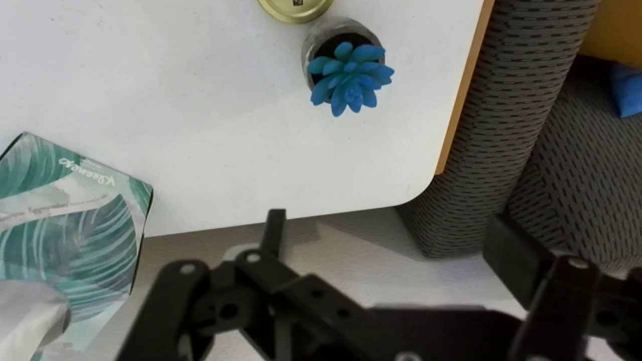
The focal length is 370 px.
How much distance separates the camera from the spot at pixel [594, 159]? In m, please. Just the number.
0.539
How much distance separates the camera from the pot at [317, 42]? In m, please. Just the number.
0.253
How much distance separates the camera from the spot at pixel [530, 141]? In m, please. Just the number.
0.510
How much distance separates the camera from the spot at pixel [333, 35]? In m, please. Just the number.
0.247
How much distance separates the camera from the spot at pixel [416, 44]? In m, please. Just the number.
0.324
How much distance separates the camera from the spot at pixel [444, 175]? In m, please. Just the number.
0.544
